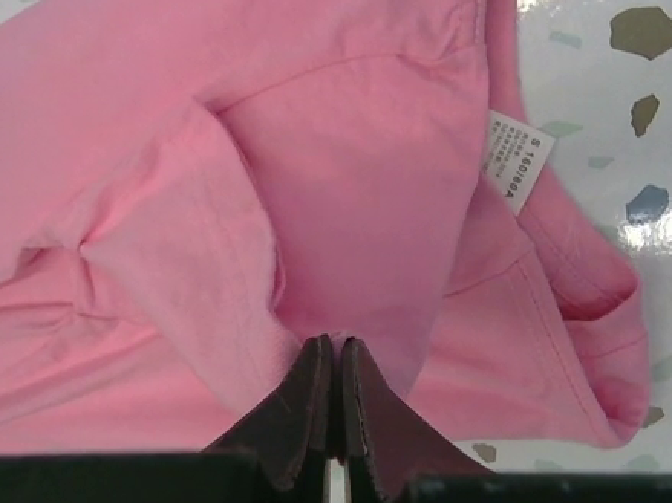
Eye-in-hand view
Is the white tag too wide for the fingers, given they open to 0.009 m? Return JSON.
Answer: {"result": true}
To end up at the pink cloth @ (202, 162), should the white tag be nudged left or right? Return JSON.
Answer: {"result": "left"}
